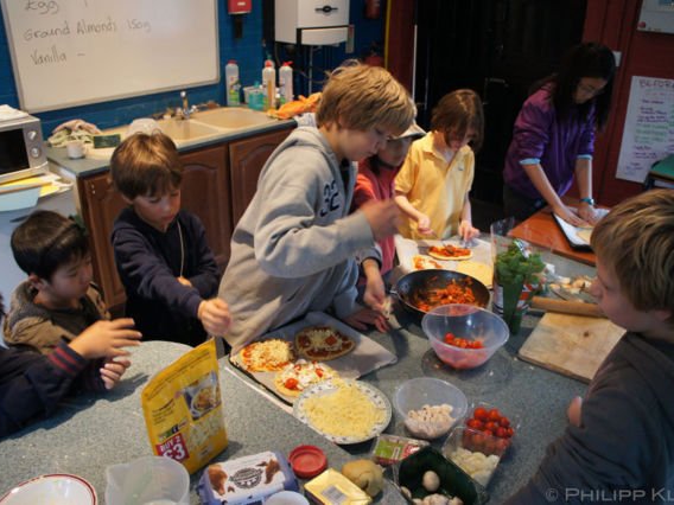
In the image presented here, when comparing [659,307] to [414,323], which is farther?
[414,323]

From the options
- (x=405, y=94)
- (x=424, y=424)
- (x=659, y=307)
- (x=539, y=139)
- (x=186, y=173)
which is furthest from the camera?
(x=186, y=173)

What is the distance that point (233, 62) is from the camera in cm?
370

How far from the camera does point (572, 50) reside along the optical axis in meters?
2.26

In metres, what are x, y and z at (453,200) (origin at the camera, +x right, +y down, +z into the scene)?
(0.45, -0.20, 2.25)

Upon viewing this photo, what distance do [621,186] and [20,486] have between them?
3.87 m

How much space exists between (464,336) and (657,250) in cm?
72

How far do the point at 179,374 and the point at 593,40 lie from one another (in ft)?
11.9

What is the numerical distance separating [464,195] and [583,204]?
1.76ft

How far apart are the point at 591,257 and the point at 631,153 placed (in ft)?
7.09

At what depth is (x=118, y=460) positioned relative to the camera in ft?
3.34

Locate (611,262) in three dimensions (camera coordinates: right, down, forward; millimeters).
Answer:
(430, 16, 907)

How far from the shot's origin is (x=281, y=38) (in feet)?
12.4

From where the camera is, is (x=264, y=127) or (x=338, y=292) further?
(x=264, y=127)

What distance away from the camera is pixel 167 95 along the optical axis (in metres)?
3.51

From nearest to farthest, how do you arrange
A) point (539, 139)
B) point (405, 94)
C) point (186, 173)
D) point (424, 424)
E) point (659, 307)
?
1. point (659, 307)
2. point (424, 424)
3. point (405, 94)
4. point (539, 139)
5. point (186, 173)

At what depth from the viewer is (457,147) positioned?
213 centimetres

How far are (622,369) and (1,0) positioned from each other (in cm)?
298

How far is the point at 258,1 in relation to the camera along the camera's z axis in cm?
373

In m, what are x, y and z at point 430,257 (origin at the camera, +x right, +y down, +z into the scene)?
(0.32, 0.02, 1.98)

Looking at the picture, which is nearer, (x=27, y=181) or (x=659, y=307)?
(x=659, y=307)

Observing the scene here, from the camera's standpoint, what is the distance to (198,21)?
3.49 metres

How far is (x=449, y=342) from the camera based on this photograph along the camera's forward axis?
4.64ft
